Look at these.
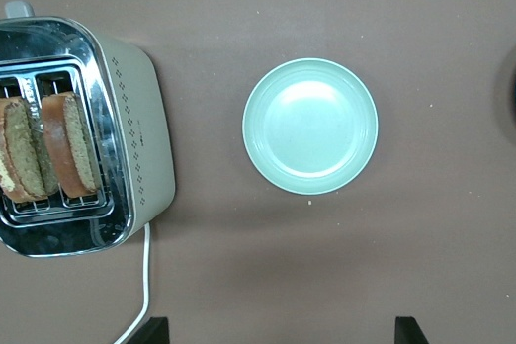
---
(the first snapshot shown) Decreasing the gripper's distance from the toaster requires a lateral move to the left.
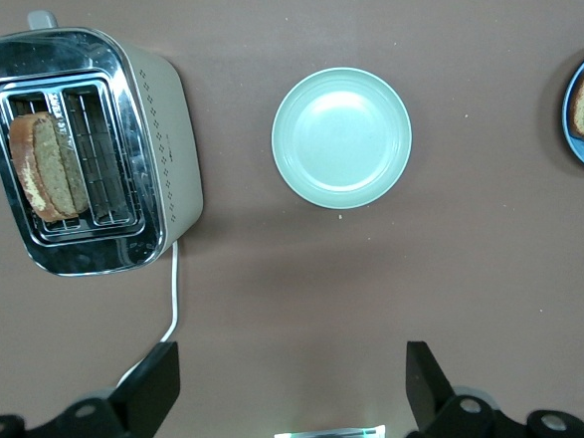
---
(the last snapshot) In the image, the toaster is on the left.
